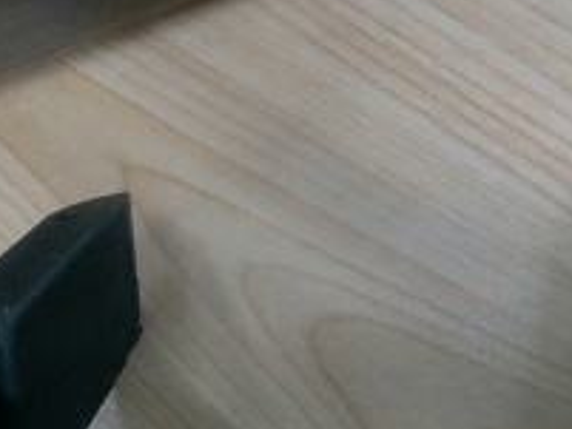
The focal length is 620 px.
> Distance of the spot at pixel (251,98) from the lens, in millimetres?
123 mm.
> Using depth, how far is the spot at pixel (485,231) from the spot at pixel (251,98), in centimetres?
5.1 cm.
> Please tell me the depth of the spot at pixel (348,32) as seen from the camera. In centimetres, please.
12.9 cm.
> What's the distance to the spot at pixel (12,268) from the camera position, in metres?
0.068 m.
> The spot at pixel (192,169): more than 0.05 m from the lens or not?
Yes.
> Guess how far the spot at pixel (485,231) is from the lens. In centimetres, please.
10.7 cm.
